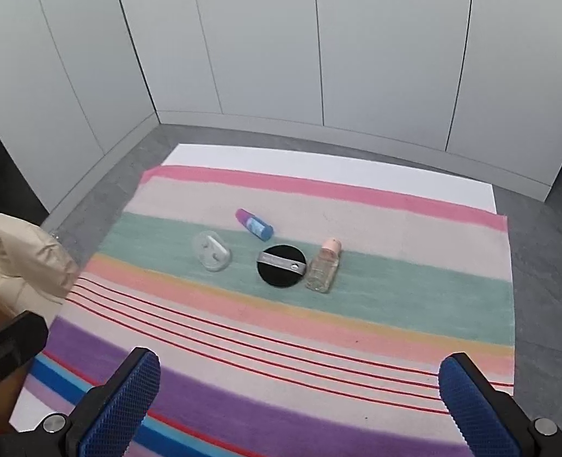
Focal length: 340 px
Input: The spot at pixel [529, 41] and the spot at pixel [437, 442]: which one is nearer to the camera?
Output: the spot at pixel [437, 442]
Input: Tell me which of the spot at pixel [301, 287] and the spot at pixel [309, 156] sits nearer to the lens.
Output: the spot at pixel [301, 287]
Input: How much further from the camera does the spot at pixel [69, 114] appear to be than the spot at pixel [374, 395]?
Output: 85.5 cm
Input: The spot at pixel [69, 114] is how far from the spot at pixel [529, 41]?
Output: 163.6 cm
Input: How far away does the spot at pixel [118, 144] sit from the point where this was shot?
Output: 142.7 cm
